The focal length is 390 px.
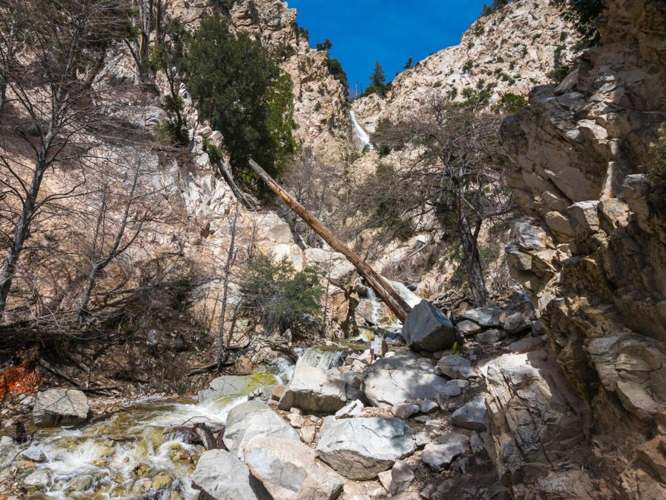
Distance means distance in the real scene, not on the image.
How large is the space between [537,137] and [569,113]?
1.38 feet

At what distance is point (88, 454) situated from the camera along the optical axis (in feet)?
17.9

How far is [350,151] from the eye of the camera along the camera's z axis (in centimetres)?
3421

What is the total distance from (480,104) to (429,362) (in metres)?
7.53

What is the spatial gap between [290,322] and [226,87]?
40.0 feet

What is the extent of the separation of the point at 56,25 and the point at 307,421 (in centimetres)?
738

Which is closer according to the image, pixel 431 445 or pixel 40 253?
pixel 431 445

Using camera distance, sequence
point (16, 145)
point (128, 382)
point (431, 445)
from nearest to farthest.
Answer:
point (431, 445) < point (128, 382) < point (16, 145)

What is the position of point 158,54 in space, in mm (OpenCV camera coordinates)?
(-7422, -8286, 16578)

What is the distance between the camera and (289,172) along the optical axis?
22.2 metres

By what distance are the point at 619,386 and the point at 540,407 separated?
34.9 inches

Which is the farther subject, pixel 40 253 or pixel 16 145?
pixel 16 145

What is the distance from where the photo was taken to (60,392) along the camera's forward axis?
21.5ft

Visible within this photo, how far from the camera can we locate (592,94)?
4.03m

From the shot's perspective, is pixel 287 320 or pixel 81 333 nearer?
pixel 81 333

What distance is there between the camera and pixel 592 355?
2894mm

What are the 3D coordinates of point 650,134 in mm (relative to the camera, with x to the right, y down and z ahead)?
(2575, -932, 3219)

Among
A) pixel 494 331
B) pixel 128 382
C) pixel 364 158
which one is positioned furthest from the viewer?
pixel 364 158

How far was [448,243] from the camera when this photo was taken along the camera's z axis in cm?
2031

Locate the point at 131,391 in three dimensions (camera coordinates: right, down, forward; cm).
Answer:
(-417, 291, 807)

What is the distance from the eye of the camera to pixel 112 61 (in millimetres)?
14273

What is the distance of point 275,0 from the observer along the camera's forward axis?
35498mm

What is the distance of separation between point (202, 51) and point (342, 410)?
1806 centimetres
